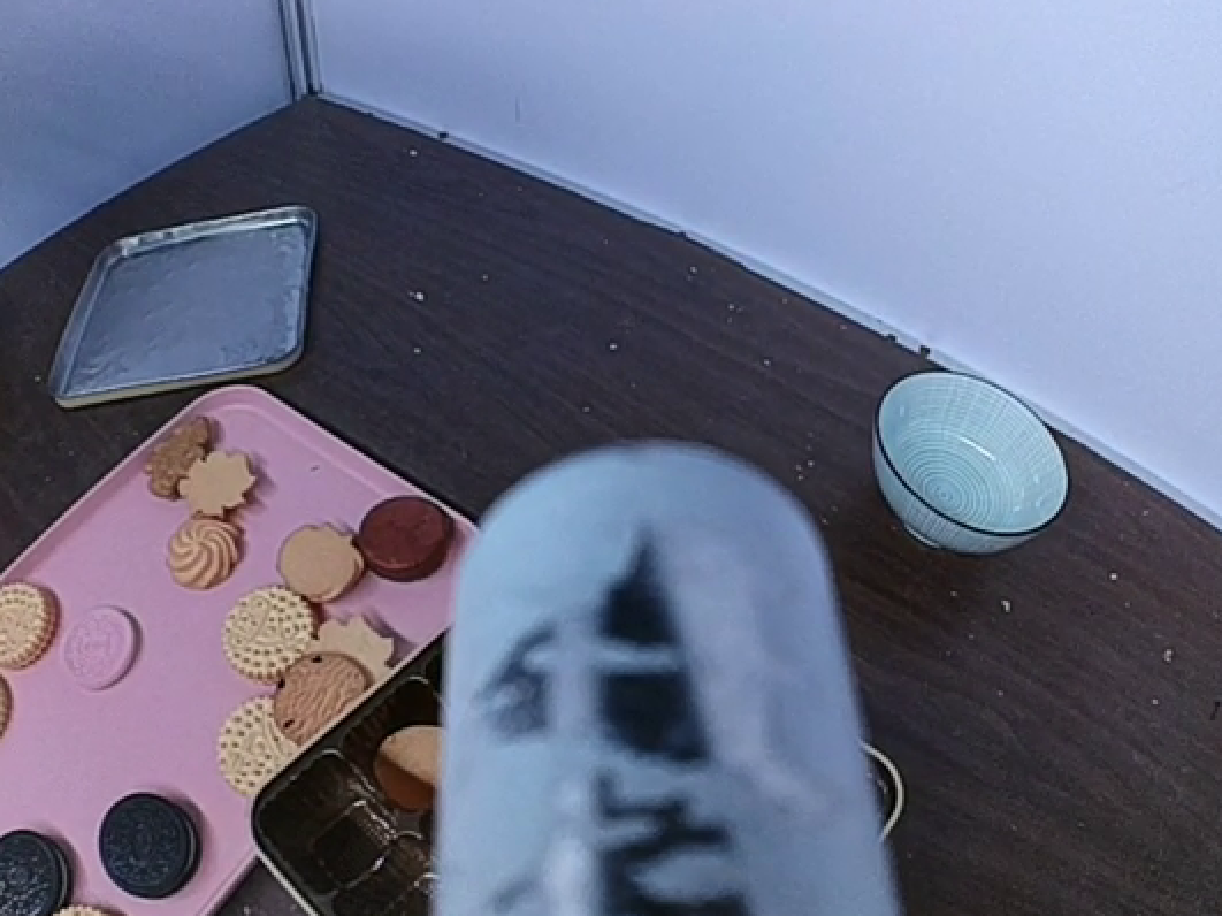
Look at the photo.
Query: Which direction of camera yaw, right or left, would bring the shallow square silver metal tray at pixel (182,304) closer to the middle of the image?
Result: left
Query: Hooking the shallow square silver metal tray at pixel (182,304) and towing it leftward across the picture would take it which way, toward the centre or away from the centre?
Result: away from the centre
